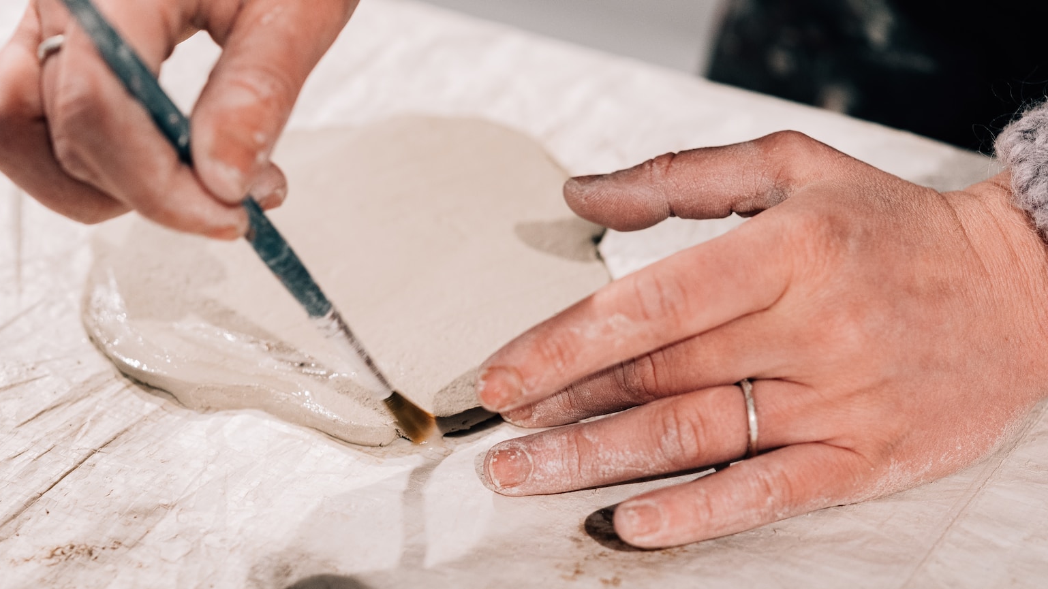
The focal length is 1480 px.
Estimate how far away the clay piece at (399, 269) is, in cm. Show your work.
Edge pixels: (82, 322), (595, 253)
Actual span ≈ 14.4 cm
Span in the image = √((595 - 82)² + (322 - 253)²) = 518 px
Distance from the camera = focal length × actual span / span in the image = 1480 × 14.4 / 518 = 41.1 cm
